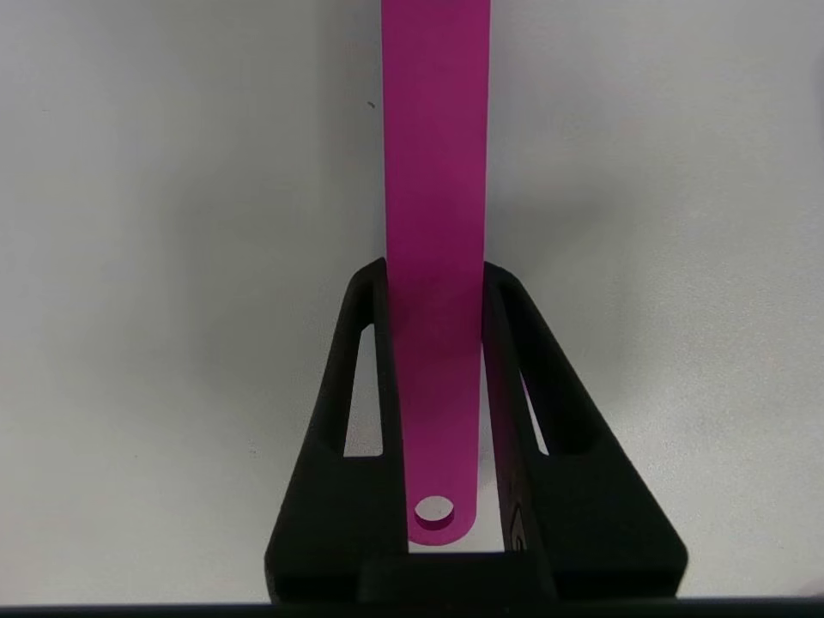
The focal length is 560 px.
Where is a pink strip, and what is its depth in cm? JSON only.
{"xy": [435, 28], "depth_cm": 9.4}
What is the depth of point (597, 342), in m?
0.129
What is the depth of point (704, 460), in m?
0.136
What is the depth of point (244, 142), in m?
0.122
